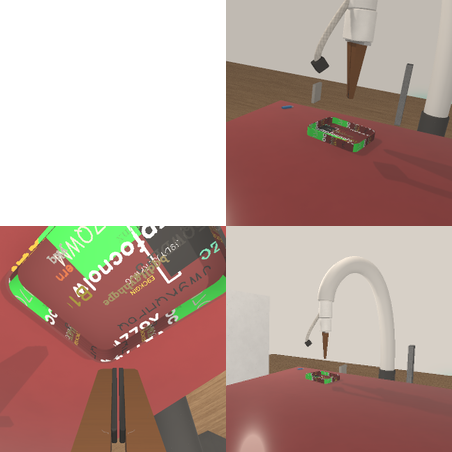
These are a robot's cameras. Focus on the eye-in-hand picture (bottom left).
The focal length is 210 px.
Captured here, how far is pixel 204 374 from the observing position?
23.7cm

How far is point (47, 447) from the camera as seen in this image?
35.9cm

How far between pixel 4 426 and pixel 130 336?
0.827ft

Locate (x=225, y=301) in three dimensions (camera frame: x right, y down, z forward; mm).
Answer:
(97, -32, 177)

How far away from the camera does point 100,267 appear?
157 millimetres

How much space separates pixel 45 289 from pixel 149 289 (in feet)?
0.277

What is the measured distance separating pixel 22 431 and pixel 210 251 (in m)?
0.343

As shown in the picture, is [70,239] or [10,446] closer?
[70,239]

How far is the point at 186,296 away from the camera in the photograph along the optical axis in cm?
17.1

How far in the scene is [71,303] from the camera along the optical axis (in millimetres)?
177

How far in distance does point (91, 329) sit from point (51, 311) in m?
0.039

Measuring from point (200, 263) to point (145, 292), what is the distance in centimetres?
4.6

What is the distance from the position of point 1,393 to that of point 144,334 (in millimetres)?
197

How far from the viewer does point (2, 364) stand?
9.03 inches

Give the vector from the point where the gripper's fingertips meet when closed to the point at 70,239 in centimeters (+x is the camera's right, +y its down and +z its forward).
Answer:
(-3.1, -8.5, 5.3)

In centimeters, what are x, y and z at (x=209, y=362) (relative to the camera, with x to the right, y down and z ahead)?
(10.5, 2.5, 22.4)

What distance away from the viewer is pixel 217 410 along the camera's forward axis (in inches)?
68.37

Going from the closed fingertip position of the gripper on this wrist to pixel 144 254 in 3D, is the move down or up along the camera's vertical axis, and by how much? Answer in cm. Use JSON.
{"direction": "up", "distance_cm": 7.7}

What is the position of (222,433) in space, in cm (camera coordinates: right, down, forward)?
(105.8, 91.5, 198.3)

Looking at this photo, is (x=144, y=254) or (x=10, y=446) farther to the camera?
(x=10, y=446)

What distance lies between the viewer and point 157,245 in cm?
14.6

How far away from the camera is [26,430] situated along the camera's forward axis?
32.2cm

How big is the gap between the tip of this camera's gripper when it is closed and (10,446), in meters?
0.362
